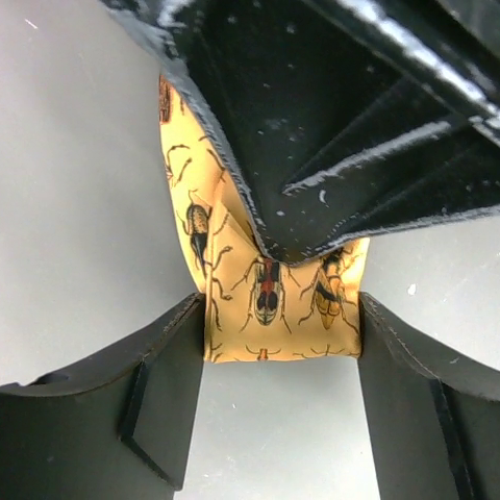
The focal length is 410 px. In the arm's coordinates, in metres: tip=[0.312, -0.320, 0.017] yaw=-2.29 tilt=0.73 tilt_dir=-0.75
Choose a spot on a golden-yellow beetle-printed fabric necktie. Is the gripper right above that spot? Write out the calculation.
Golden-yellow beetle-printed fabric necktie: pixel (275, 311)
Going straight down, the gripper lands at: (279, 302)
Gap right in the picture ≈ -0.002 m
Gap up in the picture ≈ 0.004 m
Picture right, in the arm's axes = (cos(yaw), sin(yaw)) = (cos(-2.29), sin(-2.29)) = (-0.659, -0.752)
Picture up, in the arm's axes = (-sin(yaw), cos(yaw)) = (0.752, -0.659)
Move = gap right × picture right + gap up × picture up = -0.002 × (-0.659, -0.752) + 0.004 × (0.752, -0.659) = (0.004, -0.001) m
Target = tip + move = (0.312, -0.320) + (0.004, -0.001) = (0.316, -0.321) m
Length of the move = √(0.004² + (-0.001)²) = 0.004 m
Lined up (within 0.02 m)? 0.004 < 0.02, so yes
